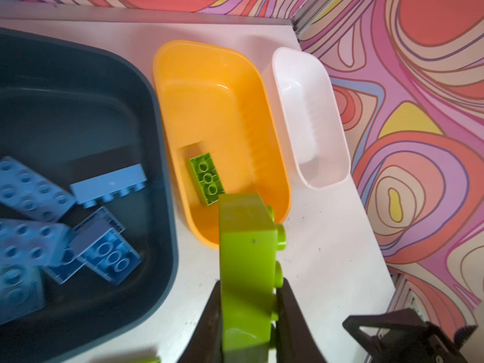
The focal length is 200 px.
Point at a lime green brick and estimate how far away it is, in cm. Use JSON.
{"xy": [244, 239], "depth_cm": 6.7}
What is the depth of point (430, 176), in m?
0.460
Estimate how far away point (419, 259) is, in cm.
54.6
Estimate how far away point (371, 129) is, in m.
0.522
